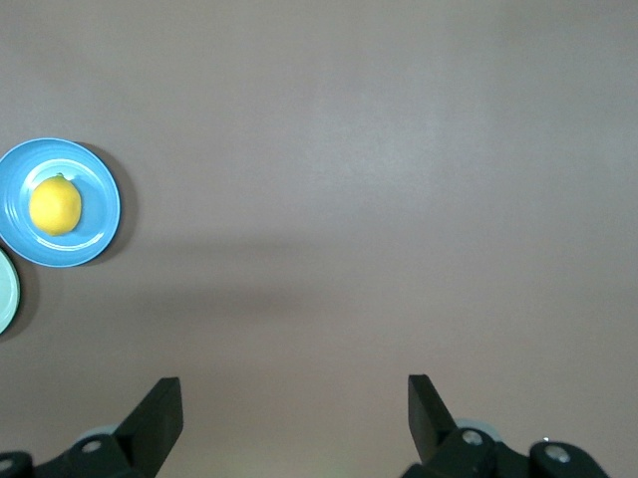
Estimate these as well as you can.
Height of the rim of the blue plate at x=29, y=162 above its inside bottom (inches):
0.6
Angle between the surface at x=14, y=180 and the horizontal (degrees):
23
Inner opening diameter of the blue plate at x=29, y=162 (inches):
7.3
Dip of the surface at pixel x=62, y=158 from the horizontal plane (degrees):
15
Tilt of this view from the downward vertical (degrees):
7
